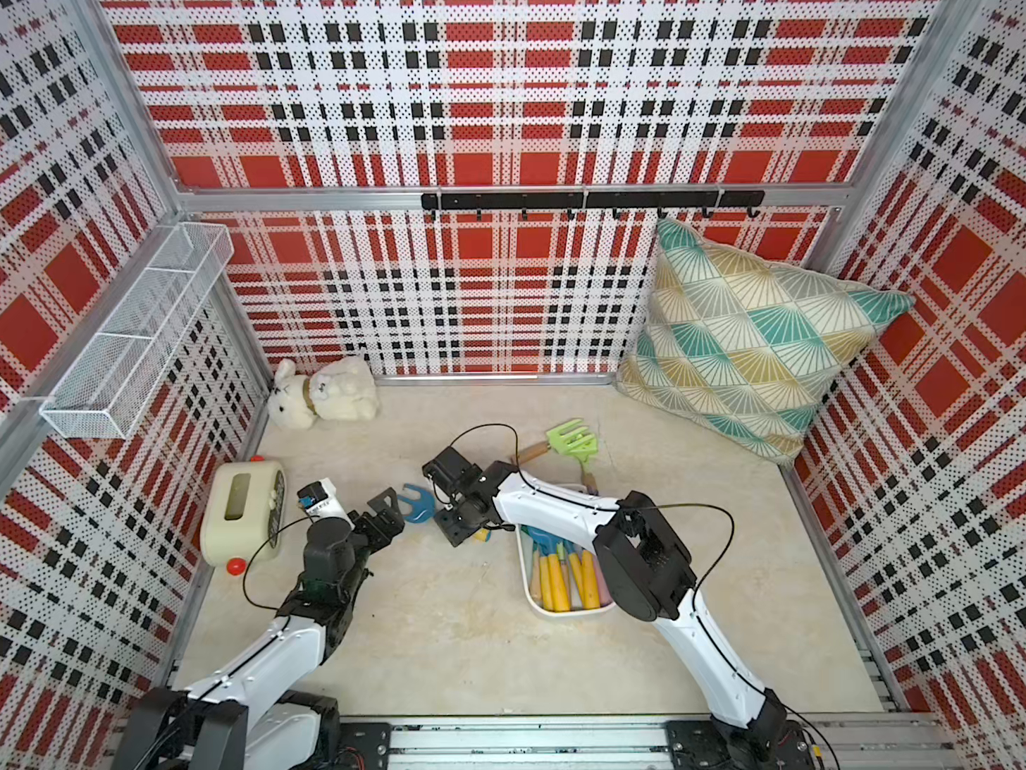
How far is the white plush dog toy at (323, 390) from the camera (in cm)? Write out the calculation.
Endpoints: (322, 362), (324, 419)
Actual size ~ 12.6 cm
Size in the image = sqrt((324 - 322)**2 + (419 - 362)**2) = 57 px
Focal length ~ 520 px
Depth = focal length * actual size / size in the image = 520 * 12.6 / 57 = 114.9 cm
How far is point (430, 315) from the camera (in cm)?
116.2
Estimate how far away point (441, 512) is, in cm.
89.2
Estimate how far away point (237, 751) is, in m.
0.427
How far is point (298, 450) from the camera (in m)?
1.111
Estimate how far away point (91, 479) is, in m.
0.735
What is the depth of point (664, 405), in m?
1.128
